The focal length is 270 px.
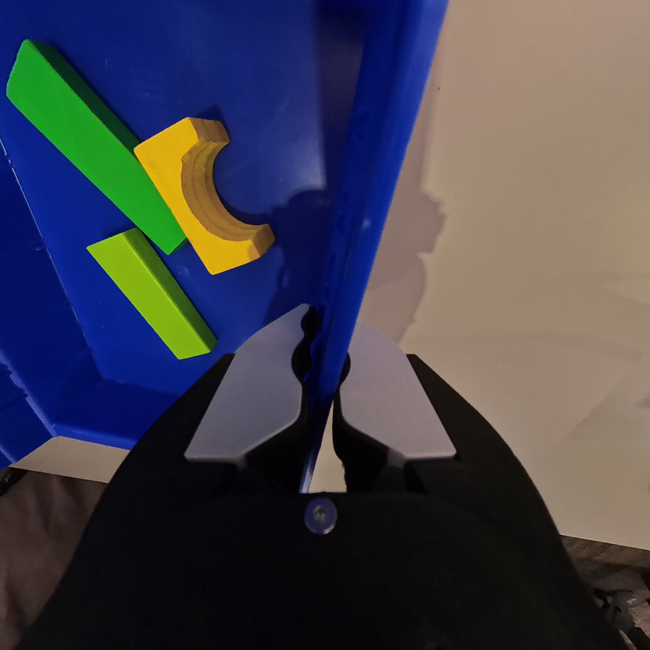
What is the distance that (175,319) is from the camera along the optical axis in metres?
0.181

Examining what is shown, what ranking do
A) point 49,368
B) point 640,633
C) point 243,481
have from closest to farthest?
point 243,481
point 49,368
point 640,633

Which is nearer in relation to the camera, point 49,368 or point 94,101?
point 94,101

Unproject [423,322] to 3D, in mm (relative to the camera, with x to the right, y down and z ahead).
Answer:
(65, -2, 181)

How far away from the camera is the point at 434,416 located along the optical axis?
74mm

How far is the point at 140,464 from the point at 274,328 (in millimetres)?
60

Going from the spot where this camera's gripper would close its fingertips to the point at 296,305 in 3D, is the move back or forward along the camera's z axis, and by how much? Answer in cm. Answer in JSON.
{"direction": "forward", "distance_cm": 3.2}

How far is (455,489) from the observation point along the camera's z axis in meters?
0.058

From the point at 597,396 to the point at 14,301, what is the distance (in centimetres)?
39.9

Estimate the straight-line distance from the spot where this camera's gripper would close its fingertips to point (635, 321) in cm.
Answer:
18.9

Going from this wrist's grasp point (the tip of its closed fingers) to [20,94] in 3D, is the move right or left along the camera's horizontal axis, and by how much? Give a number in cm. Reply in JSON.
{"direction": "left", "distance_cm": 13.4}

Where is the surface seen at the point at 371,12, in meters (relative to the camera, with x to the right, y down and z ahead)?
(0.017, -0.111, 0.096)

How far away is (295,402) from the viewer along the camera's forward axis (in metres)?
0.078

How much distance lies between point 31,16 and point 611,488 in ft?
1.914

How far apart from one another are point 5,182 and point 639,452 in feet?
1.794

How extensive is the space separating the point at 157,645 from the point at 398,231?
16.2 cm

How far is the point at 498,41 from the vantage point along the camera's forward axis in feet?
0.349

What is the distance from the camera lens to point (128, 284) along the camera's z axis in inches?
6.70

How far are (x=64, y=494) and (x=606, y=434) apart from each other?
732mm

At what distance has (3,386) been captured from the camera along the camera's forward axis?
0.176 metres

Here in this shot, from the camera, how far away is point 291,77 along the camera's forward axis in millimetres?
117

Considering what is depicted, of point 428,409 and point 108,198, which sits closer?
point 428,409

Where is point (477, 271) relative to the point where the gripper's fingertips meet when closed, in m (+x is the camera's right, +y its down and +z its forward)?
(0.090, -0.025, 0.013)

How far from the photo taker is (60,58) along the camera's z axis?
120 mm

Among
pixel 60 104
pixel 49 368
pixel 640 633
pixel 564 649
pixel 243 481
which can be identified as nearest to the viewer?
pixel 564 649

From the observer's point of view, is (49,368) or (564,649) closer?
(564,649)

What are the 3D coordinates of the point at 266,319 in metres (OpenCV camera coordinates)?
(-0.040, -0.004, 0.187)
